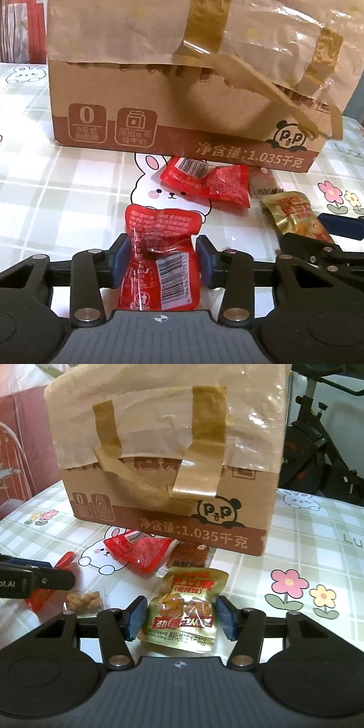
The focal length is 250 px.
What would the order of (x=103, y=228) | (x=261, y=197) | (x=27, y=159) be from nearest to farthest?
1. (x=103, y=228)
2. (x=27, y=159)
3. (x=261, y=197)

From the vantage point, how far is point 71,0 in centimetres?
13.2

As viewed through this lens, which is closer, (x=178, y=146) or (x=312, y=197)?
(x=178, y=146)

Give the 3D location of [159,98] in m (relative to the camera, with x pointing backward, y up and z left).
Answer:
(-0.202, 0.069, 0.018)

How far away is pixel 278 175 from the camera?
0.898ft

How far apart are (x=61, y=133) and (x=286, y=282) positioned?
0.725ft

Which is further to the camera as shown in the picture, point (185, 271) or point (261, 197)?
point (261, 197)

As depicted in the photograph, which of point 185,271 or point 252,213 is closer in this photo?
point 185,271

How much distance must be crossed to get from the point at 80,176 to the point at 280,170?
21.6cm

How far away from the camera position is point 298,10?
149 mm

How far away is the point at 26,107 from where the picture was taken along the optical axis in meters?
0.264

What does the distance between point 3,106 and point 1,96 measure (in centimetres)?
3.4

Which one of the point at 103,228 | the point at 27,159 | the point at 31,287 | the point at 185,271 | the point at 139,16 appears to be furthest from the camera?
the point at 27,159

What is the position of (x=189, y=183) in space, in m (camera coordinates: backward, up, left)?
(-0.229, -0.002, -0.007)

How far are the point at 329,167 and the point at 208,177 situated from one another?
20.9 centimetres

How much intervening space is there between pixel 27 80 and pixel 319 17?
0.390 meters

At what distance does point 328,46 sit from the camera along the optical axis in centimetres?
17.0

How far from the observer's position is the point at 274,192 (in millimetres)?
253

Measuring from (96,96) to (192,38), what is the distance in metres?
0.091

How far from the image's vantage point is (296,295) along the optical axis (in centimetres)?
6.5

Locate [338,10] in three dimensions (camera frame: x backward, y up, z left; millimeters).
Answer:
(-145, 141, -135)

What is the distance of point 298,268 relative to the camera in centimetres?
8.6

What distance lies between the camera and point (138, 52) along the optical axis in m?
0.169
